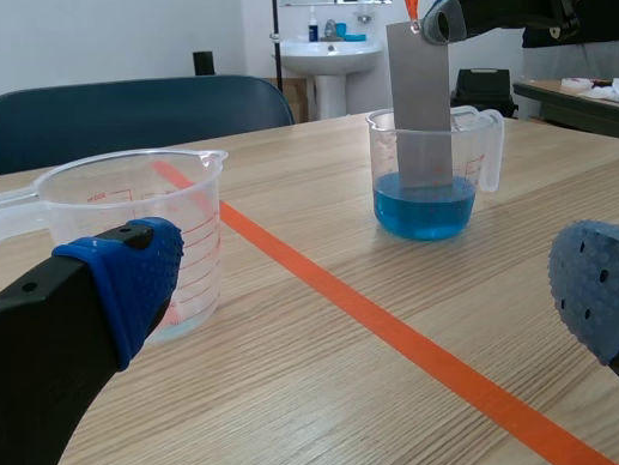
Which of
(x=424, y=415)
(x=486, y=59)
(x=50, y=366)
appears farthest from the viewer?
(x=486, y=59)

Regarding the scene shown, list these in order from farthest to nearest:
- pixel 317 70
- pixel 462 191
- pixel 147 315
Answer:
1. pixel 317 70
2. pixel 462 191
3. pixel 147 315

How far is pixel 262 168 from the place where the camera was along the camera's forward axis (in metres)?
0.54

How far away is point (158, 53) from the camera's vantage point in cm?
229.0

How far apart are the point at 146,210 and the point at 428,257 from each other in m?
0.20

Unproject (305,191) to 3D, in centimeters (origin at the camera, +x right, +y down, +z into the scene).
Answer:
(-0.3, -4.1, 46.8)

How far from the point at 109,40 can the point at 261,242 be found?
215.6 centimetres

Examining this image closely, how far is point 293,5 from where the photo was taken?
8.358 feet

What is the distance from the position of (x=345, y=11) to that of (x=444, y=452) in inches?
104.39

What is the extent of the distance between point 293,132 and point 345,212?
0.32 meters

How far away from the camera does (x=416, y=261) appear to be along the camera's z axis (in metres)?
0.33

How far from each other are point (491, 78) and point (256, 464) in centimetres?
265.4

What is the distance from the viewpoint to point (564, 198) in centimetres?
43.8

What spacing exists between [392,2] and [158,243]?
267.6 centimetres

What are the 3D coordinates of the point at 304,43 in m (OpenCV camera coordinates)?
(-0.024, -1.013, 2.556)

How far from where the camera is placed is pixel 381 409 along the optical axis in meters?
0.21

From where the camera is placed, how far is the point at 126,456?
7.40 inches

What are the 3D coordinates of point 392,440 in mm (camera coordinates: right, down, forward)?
(34, 86, 190)

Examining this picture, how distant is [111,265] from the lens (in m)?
0.09

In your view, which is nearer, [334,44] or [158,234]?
[158,234]

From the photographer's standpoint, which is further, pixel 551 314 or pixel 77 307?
pixel 551 314

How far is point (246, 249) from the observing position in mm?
356
